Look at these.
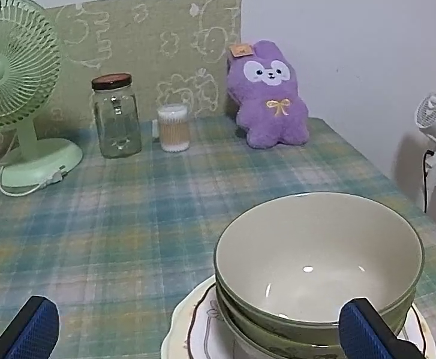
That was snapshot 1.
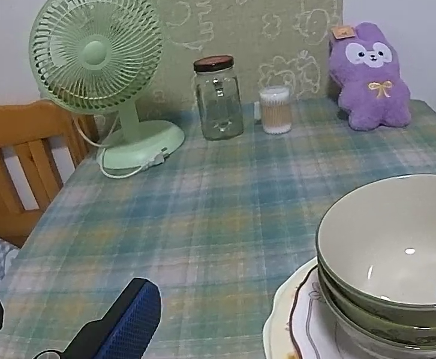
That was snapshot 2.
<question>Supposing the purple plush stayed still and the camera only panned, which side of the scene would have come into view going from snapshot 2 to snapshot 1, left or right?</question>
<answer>right</answer>
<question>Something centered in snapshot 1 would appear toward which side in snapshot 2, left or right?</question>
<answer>right</answer>
